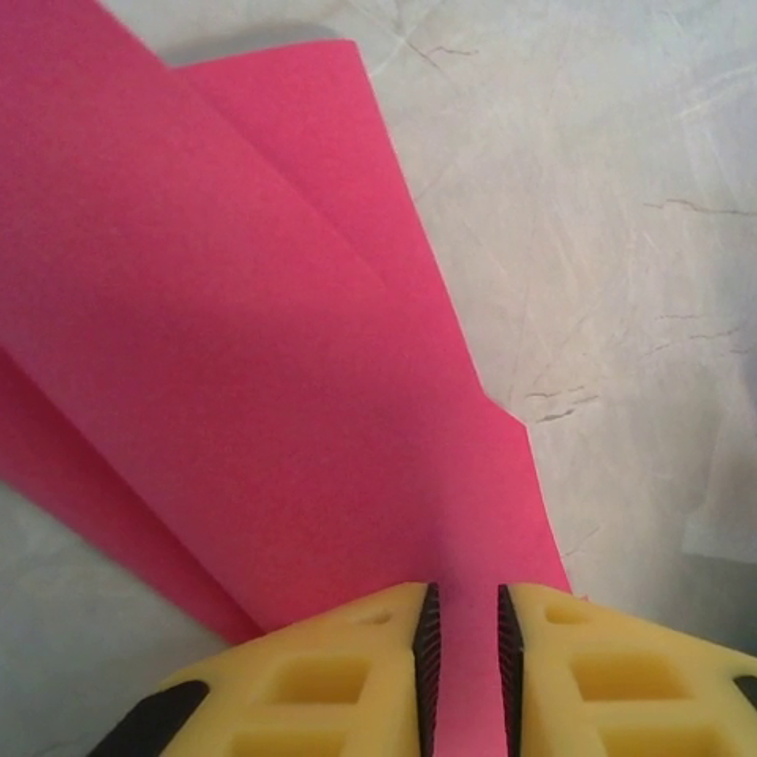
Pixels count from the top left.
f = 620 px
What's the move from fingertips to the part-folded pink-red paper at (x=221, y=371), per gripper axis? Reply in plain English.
3.1 cm to the left, 3.9 cm up and 0.2 cm forward in the hand's frame.
